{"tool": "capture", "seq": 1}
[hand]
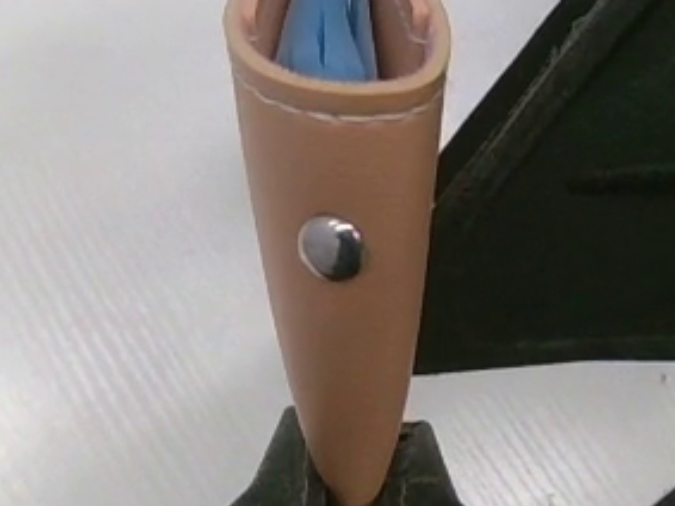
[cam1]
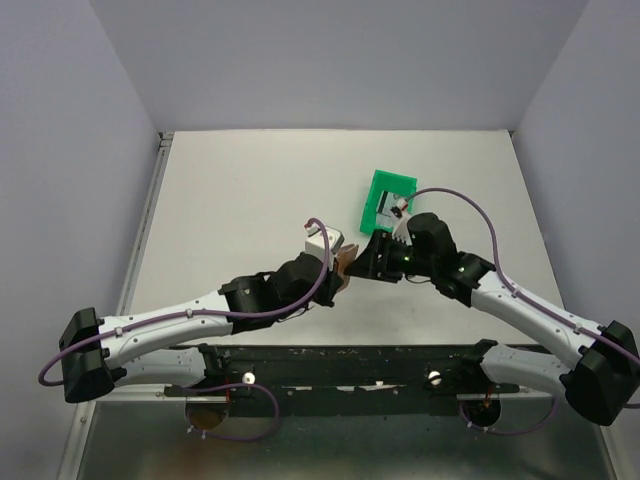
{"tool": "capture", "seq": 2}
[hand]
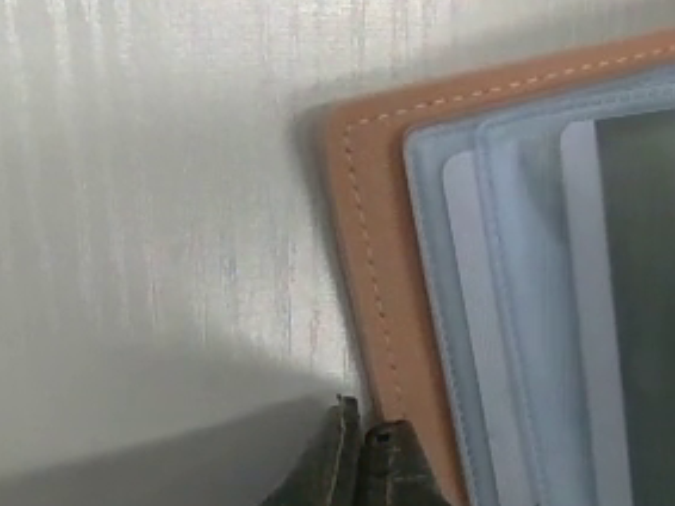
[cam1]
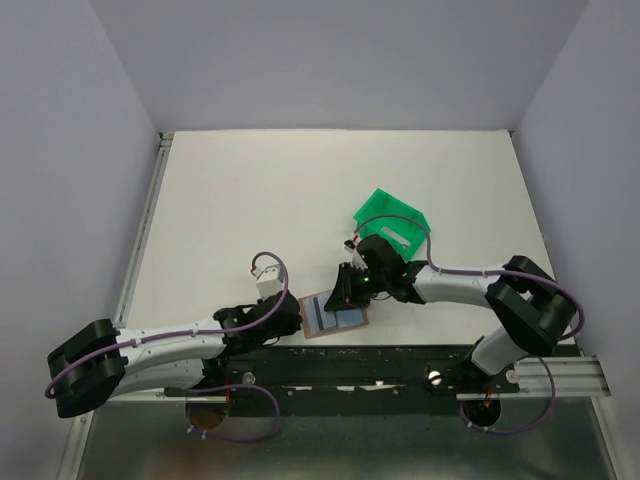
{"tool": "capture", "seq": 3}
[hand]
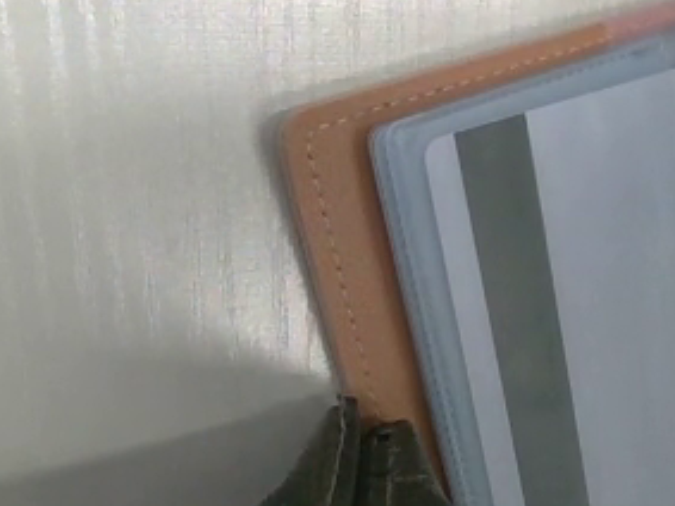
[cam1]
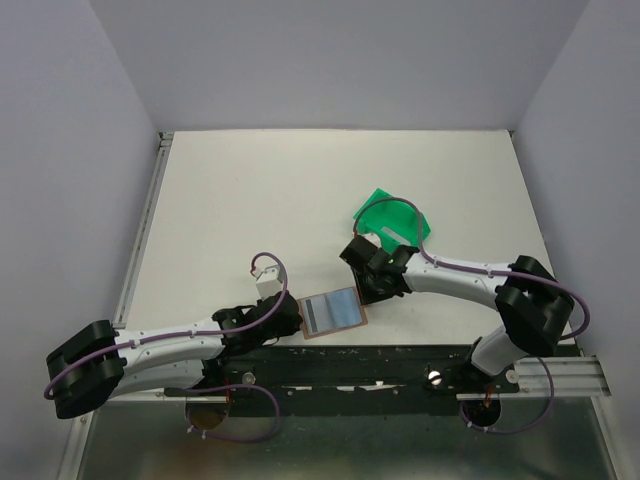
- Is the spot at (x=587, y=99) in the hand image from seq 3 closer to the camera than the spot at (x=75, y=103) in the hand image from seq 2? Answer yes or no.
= No
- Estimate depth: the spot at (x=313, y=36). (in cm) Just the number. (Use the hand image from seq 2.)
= 13.9
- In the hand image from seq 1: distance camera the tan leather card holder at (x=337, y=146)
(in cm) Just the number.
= 8.0
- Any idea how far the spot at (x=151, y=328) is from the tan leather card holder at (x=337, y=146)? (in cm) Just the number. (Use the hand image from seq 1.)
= 24.1
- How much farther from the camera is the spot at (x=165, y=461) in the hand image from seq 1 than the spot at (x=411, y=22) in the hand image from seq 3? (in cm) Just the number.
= 15.8
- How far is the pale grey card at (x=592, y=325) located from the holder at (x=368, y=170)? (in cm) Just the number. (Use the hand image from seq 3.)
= 4.7
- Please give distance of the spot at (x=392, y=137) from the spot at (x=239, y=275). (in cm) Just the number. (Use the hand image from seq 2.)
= 3.0
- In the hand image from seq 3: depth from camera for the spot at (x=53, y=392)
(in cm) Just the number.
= 13.1
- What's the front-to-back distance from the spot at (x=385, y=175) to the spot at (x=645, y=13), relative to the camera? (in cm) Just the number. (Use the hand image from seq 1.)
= 2.1
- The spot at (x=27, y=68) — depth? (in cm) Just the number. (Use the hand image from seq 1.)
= 32.3
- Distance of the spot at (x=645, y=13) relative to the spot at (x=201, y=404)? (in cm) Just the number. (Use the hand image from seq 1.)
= 23.2
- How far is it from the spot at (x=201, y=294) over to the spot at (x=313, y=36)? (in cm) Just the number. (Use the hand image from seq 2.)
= 4.1
